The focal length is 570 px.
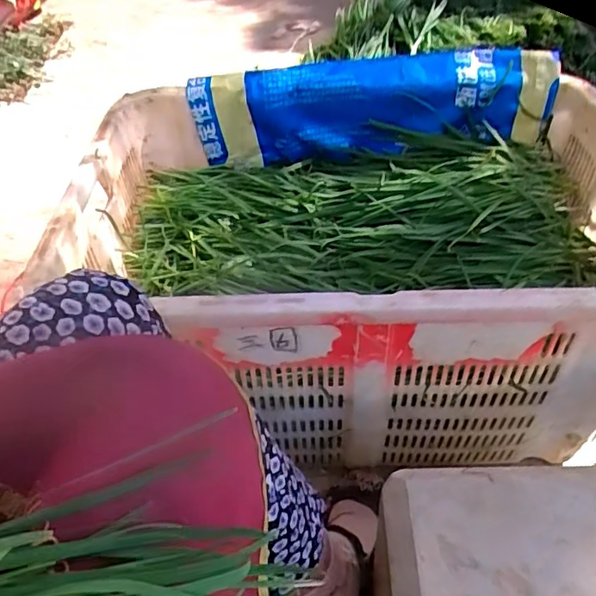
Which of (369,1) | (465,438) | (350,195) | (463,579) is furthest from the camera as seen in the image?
(369,1)

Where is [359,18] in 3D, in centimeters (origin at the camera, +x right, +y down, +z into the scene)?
(17.9, -81.1, 164.5)

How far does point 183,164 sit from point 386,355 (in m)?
0.496

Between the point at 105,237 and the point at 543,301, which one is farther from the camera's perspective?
the point at 105,237

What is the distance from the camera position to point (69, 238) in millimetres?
615

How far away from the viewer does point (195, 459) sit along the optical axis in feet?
0.964

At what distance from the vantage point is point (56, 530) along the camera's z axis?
10.87 inches

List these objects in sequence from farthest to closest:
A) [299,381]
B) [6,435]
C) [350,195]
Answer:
[350,195] > [299,381] > [6,435]

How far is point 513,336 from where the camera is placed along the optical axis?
1.811ft

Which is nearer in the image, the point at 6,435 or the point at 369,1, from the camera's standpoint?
the point at 6,435

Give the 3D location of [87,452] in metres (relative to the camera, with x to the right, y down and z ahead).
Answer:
(-0.120, 0.088, 0.323)

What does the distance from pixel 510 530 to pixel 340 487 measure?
1.094 feet

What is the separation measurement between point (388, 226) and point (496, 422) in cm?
28.9

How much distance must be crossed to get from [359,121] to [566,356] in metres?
0.458

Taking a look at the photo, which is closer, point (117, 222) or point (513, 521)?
point (513, 521)

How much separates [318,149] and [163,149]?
23.7 cm

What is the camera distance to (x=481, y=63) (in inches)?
32.09

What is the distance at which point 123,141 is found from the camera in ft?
2.606

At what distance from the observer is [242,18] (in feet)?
6.227

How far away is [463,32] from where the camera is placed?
131.3 centimetres

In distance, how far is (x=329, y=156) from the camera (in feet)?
2.898

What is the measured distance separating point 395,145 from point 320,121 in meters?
0.122

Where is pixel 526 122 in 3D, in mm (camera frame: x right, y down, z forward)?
(340, -260, 842)
